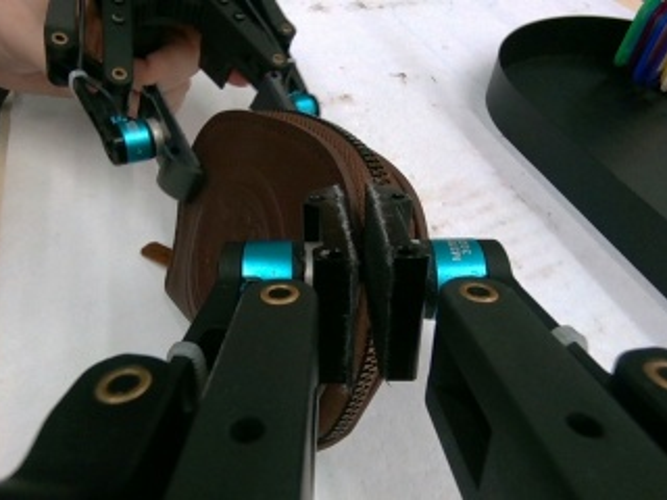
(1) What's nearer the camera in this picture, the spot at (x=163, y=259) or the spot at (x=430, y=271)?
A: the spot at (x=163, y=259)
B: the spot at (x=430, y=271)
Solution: B
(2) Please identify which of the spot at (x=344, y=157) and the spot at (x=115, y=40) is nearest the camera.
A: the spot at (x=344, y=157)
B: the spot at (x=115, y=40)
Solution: A
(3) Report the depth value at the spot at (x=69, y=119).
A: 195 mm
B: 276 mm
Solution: B
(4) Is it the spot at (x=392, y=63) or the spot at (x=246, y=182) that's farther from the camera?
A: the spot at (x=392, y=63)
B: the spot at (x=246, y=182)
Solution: A
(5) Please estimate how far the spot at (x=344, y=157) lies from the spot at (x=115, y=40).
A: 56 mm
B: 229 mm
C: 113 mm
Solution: C
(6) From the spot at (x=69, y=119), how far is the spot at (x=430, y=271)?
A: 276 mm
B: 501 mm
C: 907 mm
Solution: A
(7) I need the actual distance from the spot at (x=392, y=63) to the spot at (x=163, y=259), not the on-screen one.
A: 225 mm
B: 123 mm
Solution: A
